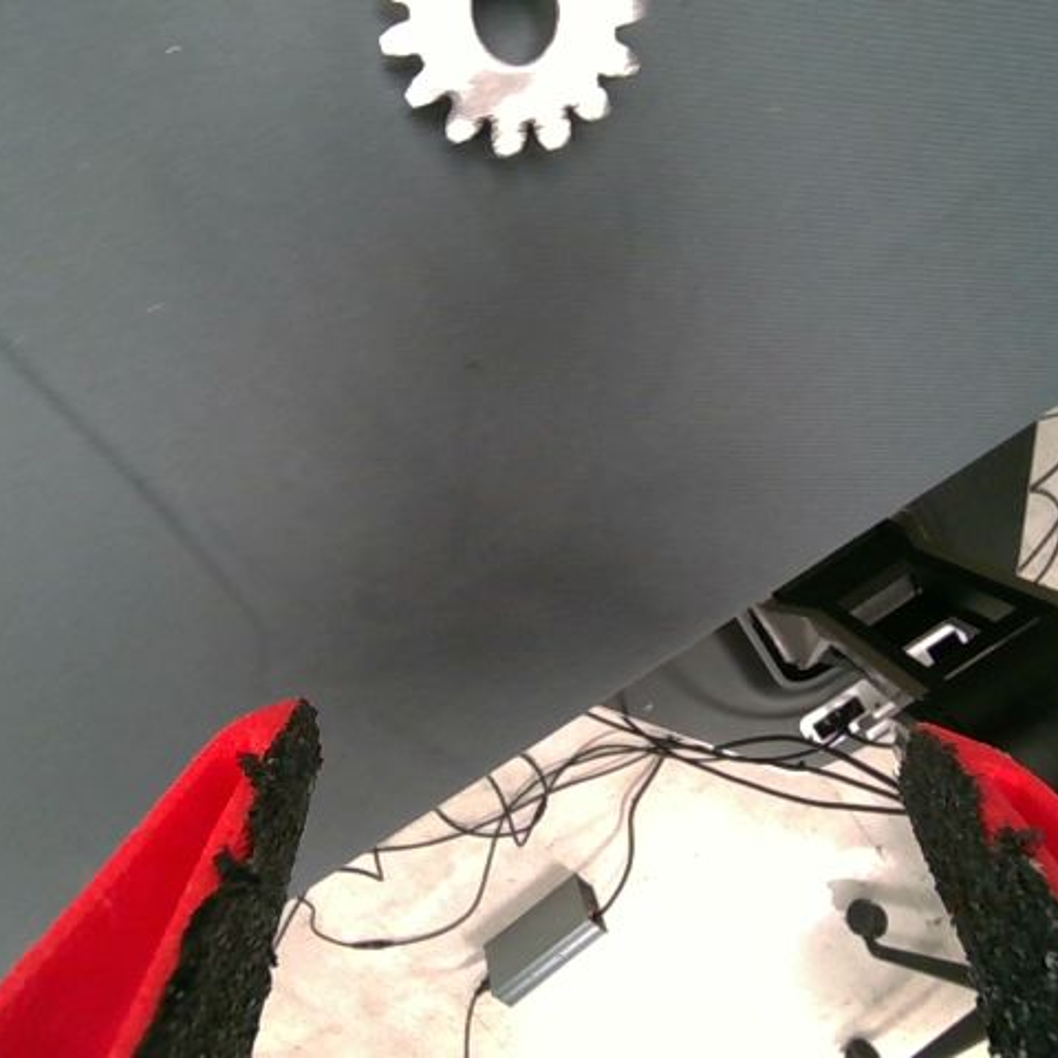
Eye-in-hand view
(1) Please compare the small grey box and the small silvery toothed metal gear and say which is nearer to the camera.
[1] the small silvery toothed metal gear [2] the small grey box
Solution: [1]
(2) In this image, is the small grey box narrower than 0.16 meters?
[1] No [2] Yes
Solution: [2]
(3) Need to know how long the small grey box is before moving on.
[1] 0.47 meters [2] 1.01 meters [3] 0.22 meters
Solution: [3]
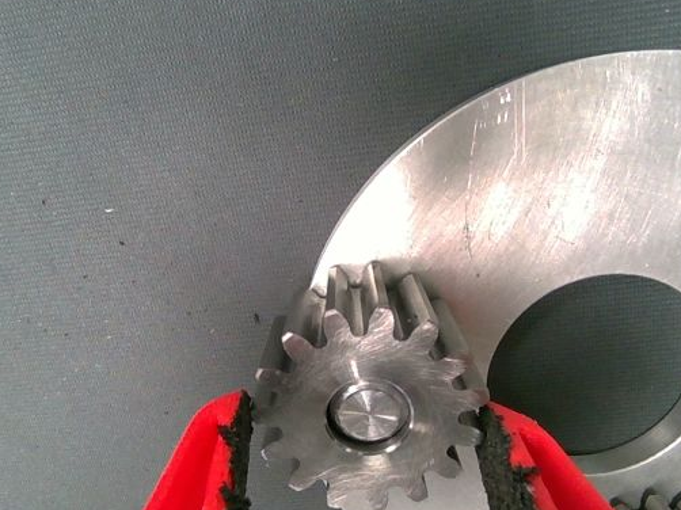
(4) In this image, is the small silvery toothed metal gear @ (368, 379) narrower than 0.018 meters?
[1] No [2] Yes
Solution: [1]
